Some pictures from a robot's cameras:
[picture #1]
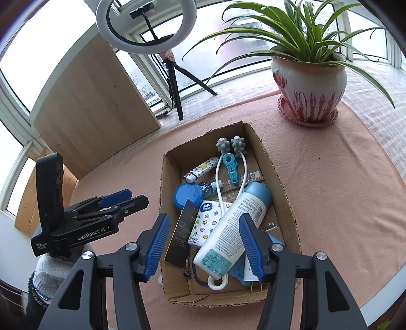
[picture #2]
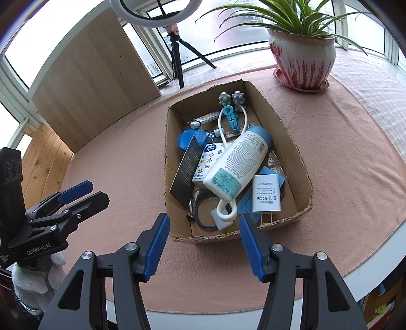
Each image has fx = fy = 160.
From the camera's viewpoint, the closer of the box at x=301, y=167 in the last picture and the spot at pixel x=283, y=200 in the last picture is the box at x=301, y=167 in the last picture.
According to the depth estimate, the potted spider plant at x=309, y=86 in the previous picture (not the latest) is 7.1 inches from the camera.
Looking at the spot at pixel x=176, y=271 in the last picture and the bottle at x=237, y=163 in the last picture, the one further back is the spot at pixel x=176, y=271 in the last picture.
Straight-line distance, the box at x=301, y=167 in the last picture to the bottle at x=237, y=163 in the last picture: 3.0 inches.
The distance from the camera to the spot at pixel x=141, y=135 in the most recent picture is 15.6 inches.
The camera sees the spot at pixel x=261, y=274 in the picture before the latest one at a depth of 2.4 inches.
